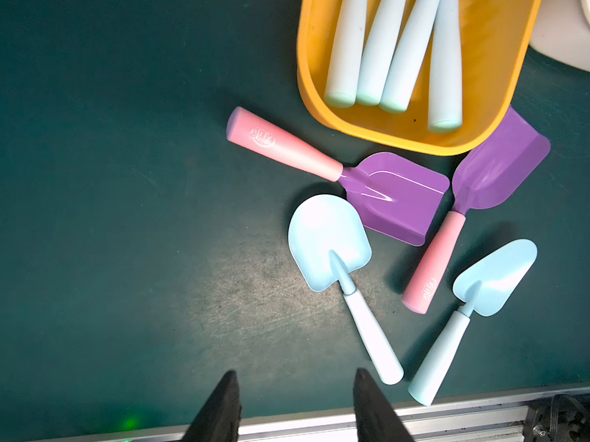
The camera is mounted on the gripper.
1. Split the photo with one vertical cut so the purple shovel at (496, 166) and the light blue shovel at (326, 235) land in different parts: is the light blue shovel at (326, 235) in the left or right part?
left
2. If I put my fingers on the right side of the light blue shovel at (326, 235), from the camera's view, are they between the light blue shovel at (326, 235) and the purple shovel at (496, 166)?
yes
